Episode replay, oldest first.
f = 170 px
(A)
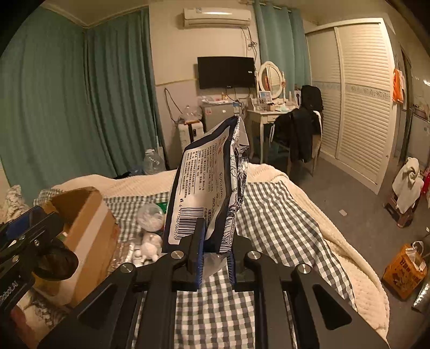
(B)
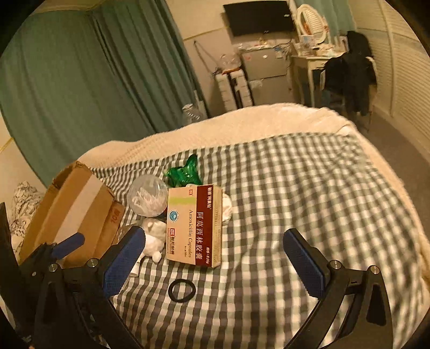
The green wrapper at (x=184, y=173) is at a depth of 30.6 centimetres.
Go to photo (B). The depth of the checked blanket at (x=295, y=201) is 21.4 centimetres.
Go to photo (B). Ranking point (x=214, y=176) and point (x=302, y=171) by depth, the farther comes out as point (x=214, y=176).
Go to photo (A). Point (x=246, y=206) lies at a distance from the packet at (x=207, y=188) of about 32.1 centimetres.
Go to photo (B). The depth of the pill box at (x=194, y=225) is 20.5 centimetres.
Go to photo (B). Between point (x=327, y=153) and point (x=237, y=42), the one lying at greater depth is point (x=237, y=42).
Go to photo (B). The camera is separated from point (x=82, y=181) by 22.6 centimetres.
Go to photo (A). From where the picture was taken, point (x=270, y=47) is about 162.8 centimetres away.
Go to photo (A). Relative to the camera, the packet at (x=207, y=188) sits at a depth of 13.7 centimetres.
